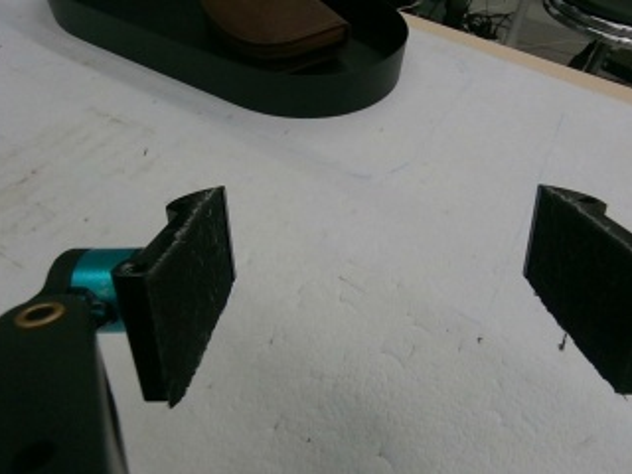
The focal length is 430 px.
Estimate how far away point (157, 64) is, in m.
0.288
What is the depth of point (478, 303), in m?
0.191
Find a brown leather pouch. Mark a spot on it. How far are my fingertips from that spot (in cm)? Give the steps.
Where the fingertips would meet: pixel (378, 261), depth ≈ 11.2 cm
Brown leather pouch: pixel (289, 34), depth ≈ 28.0 cm
Ahead = object depth − fingertip depth = 28.0 − 11.2 = 16.8 cm
Right of the fingertips ≈ -4.5 cm
Down from the fingertips ≈ -13.9 cm
Total distance = √(ahead² + right² + down²) = √(16.8² + (-4.5)² + (-13.9)²) = 22.3 cm
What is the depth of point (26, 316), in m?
0.067
